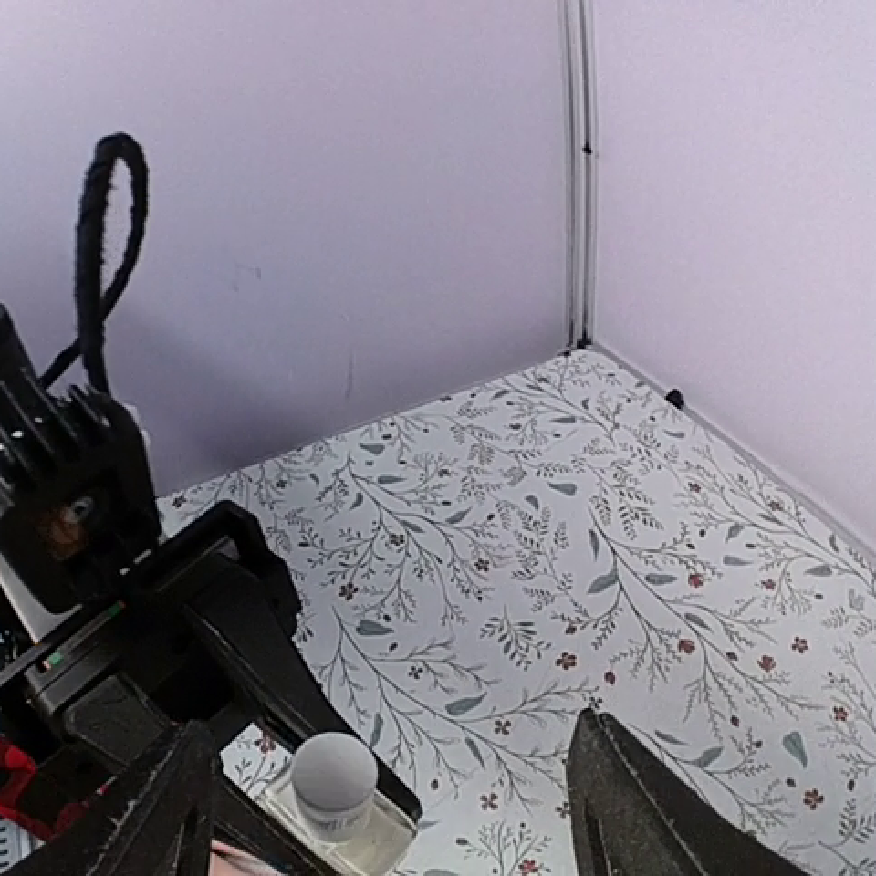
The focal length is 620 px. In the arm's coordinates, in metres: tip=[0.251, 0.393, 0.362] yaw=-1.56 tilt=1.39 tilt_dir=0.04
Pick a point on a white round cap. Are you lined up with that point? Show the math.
White round cap: at (334, 767)
Where the gripper would land if lowered vertically: (395, 774)
Error right in the picture ≈ -0.010 m
Error up in the picture ≈ 0.001 m
Picture right, in the arm's axes = (cos(yaw), sin(yaw)) = (cos(-1.56), sin(-1.56)) = (0.011, -1.000)
Picture up, in the arm's axes = (-sin(yaw), cos(yaw)) = (1.000, 0.011)
Move = error right × picture right + error up × picture up = -0.010 × (0.011, -1.000) + 0.001 × (1.000, 0.011) = (0.001, 0.010) m
Goal = tip + move = (0.251, 0.393) + (0.001, 0.010) = (0.252, 0.403) m
Length of the move = √(0.001² + 0.010²) = 0.010 m
Lined up (within 0.02 m)? 0.010 < 0.02, so yes
